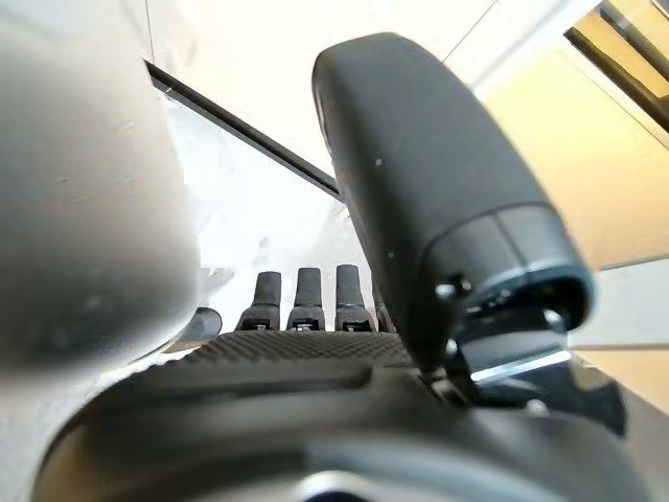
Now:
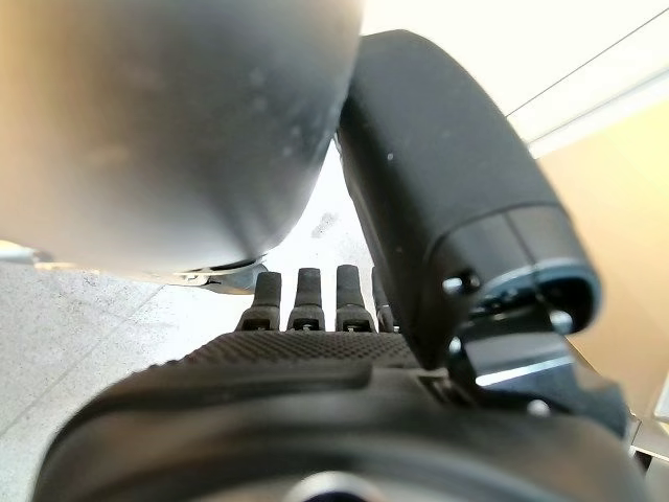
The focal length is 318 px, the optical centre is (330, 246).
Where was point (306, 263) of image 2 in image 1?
hidden
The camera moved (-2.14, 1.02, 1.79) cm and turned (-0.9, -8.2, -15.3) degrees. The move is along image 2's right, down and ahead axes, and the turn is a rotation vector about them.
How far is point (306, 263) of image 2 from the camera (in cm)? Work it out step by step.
Match in image 1: hidden, so can't triangulate
Depth ≈ 61.1 cm
